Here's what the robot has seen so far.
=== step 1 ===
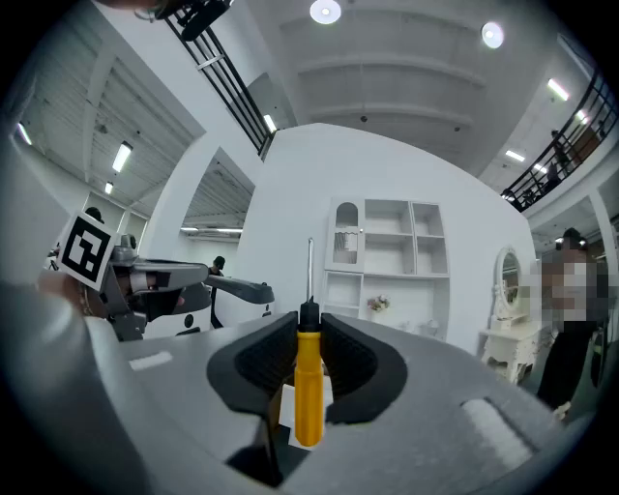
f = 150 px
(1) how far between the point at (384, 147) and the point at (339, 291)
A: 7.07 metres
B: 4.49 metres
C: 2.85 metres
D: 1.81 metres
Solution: D
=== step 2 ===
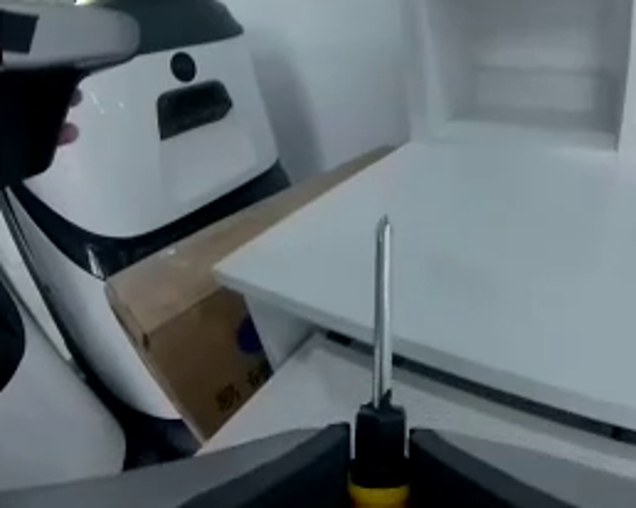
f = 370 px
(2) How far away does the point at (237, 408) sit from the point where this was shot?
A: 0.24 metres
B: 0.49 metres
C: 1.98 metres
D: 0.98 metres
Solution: B
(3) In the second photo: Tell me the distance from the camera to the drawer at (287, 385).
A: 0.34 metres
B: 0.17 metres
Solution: A
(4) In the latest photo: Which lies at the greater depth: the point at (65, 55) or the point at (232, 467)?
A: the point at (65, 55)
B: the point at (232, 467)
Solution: A
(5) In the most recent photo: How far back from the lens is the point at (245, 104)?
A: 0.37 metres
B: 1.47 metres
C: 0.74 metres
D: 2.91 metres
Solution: C
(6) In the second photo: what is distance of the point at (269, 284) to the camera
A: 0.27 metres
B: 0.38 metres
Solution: A
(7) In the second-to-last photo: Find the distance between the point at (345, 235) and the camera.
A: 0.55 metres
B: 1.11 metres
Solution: B
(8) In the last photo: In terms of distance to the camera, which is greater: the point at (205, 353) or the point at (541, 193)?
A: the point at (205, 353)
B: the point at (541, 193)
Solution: A
